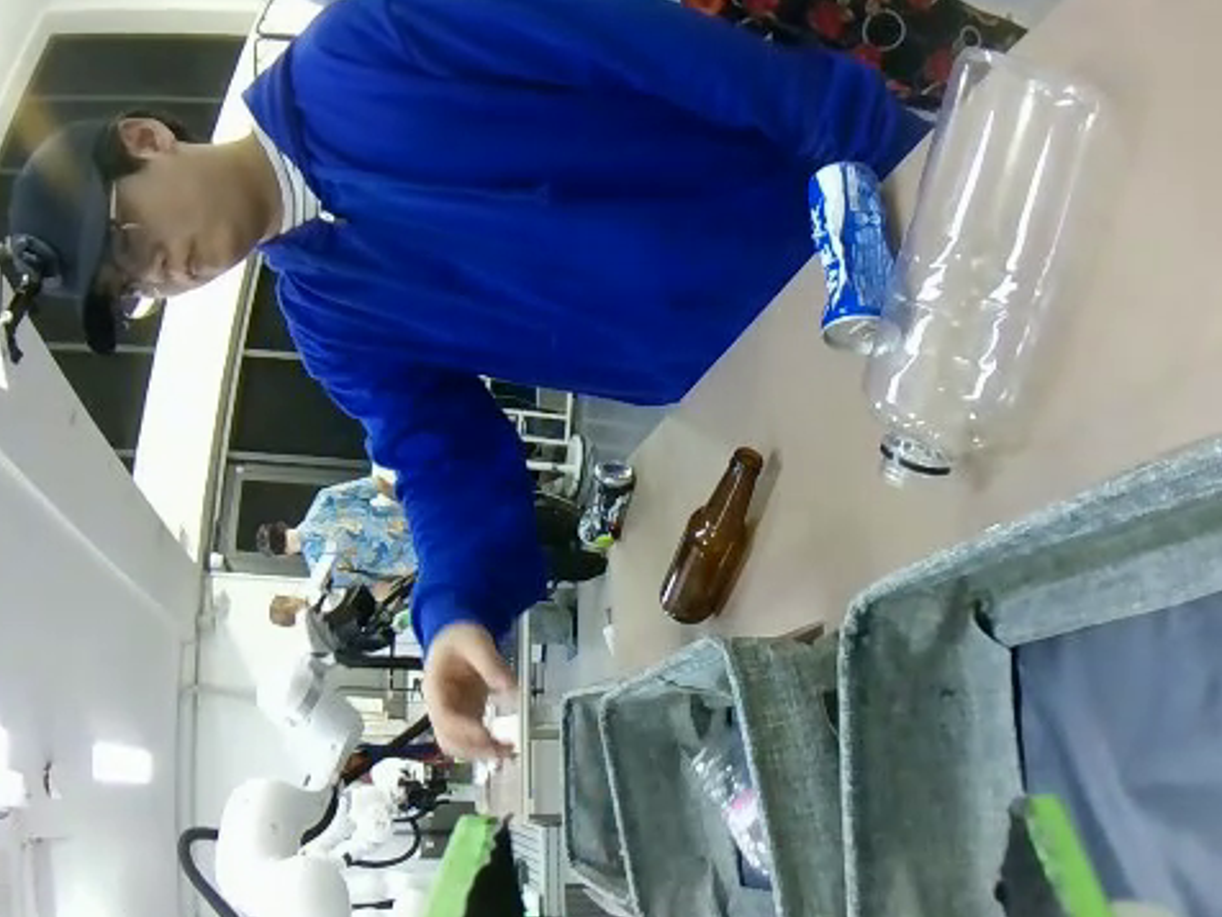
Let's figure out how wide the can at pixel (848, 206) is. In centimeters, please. about 4.5 centimeters
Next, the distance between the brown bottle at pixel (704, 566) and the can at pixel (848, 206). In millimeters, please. about 355 millimeters
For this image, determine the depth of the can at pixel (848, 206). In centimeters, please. about 58.4 centimeters
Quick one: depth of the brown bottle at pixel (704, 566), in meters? about 0.823 meters
